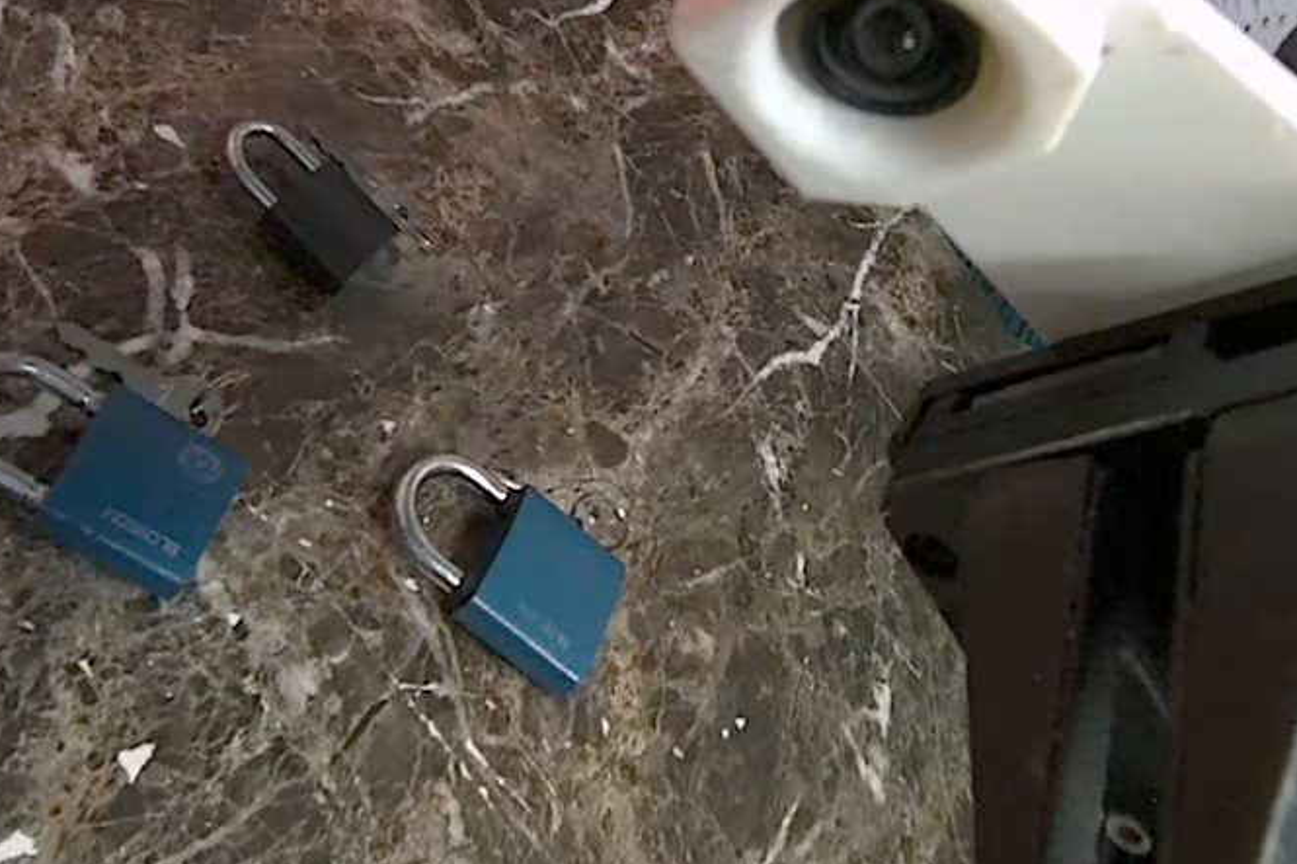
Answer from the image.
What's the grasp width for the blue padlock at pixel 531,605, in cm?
Something like 4.2 cm.
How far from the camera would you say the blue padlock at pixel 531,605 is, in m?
The blue padlock at pixel 531,605 sits about 0.366 m away.
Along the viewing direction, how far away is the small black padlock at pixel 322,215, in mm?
That's 381 mm.
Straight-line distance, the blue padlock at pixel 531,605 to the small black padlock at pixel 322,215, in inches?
Just about 4.8 in.
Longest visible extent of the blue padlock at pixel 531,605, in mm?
My estimate is 71 mm.
